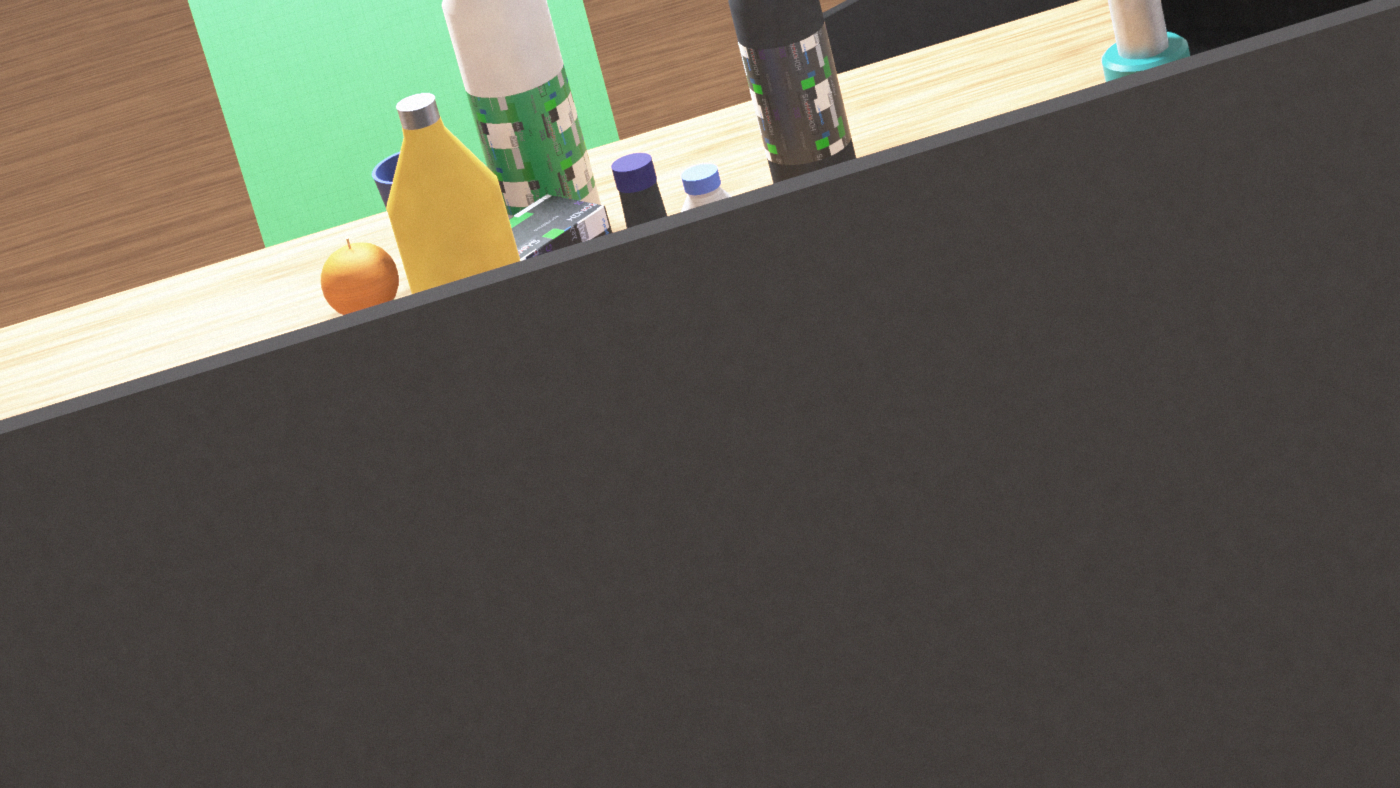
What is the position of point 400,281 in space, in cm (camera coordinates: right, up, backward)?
(-26.3, 9.9, -343.3)

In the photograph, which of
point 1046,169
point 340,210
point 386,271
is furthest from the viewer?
point 340,210

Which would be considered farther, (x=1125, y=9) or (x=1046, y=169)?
(x=1125, y=9)

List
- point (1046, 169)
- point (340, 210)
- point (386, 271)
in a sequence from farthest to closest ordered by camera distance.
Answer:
1. point (340, 210)
2. point (386, 271)
3. point (1046, 169)

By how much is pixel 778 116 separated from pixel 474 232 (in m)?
0.47

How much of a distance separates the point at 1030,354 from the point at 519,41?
96.5 centimetres

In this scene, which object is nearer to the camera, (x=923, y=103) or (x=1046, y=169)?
(x=1046, y=169)

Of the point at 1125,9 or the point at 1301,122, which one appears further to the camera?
the point at 1125,9

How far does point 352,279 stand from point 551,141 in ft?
0.68

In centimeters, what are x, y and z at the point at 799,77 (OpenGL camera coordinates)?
(8.5, 26.9, -332.0)

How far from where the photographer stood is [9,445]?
234.7 centimetres

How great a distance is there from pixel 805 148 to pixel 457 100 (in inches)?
40.96

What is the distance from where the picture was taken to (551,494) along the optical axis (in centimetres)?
243.7

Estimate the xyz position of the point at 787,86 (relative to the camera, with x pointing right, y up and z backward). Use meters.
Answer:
(0.075, 0.262, -3.323)

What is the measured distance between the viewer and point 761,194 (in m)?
2.39

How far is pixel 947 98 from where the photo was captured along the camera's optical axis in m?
3.51

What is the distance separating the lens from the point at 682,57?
6224 mm

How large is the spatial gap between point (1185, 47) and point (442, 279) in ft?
2.59

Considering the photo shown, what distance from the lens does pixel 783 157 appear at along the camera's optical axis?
11.024ft

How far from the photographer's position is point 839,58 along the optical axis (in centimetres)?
433.4

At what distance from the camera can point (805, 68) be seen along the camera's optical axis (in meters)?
3.32

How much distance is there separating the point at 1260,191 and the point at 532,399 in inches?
18.77

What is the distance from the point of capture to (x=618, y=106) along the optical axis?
610.6 centimetres
